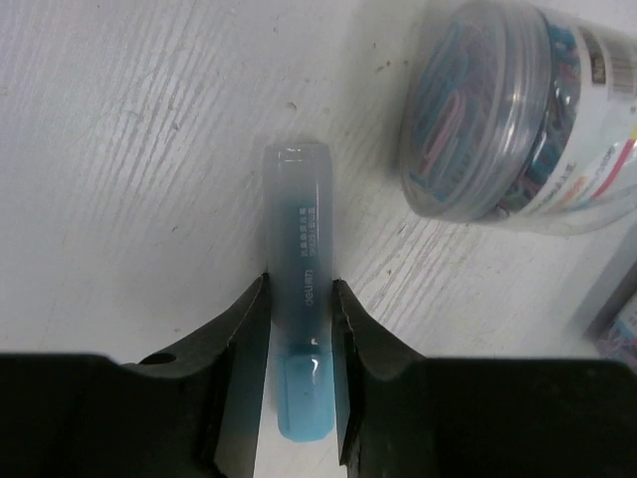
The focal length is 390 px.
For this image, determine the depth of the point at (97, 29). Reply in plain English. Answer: Seen from the camera, the point at (97, 29) lies at a depth of 12.0 cm.
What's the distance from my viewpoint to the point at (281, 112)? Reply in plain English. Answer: The distance from the camera to the point at (281, 112) is 13.2 cm.
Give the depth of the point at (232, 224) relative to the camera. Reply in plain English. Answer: The range from the camera to the point at (232, 224) is 14.2 cm.
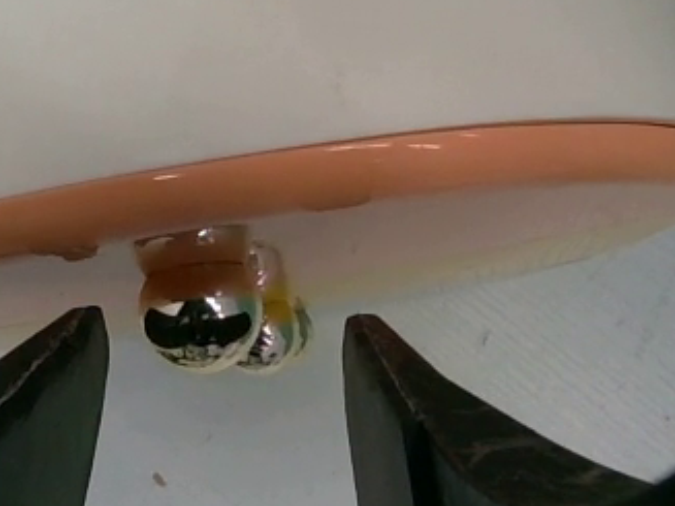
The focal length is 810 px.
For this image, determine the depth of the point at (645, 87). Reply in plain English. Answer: Seen from the camera, the point at (645, 87) lies at a depth of 12.7 cm.
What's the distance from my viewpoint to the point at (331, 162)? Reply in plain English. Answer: The distance from the camera to the point at (331, 162) is 11.0 cm.
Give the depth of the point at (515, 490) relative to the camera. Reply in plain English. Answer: The range from the camera to the point at (515, 490) is 7.1 cm.
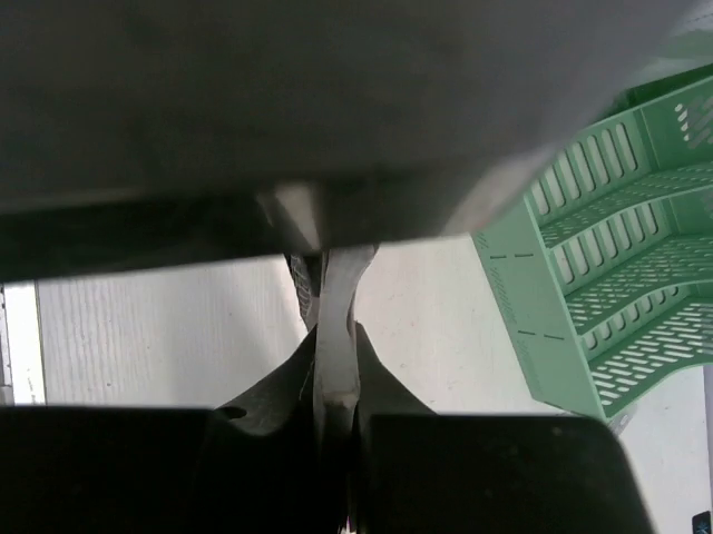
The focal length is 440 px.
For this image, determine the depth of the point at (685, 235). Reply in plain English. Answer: Seen from the camera, the point at (685, 235) lies at a depth of 49.5 cm.
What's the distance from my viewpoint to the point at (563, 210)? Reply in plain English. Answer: The distance from the camera to the point at (563, 210) is 46.8 cm.
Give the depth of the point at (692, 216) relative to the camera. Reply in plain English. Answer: The range from the camera to the point at (692, 216) is 48.6 cm.
